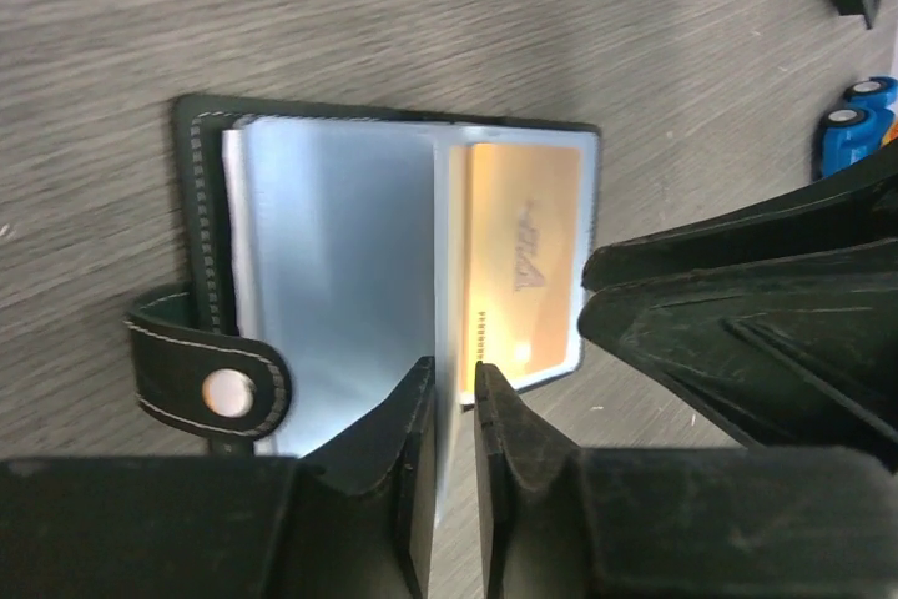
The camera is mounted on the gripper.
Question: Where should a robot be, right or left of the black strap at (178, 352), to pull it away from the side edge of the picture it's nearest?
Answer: Right

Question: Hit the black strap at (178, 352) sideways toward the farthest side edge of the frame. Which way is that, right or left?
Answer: Right

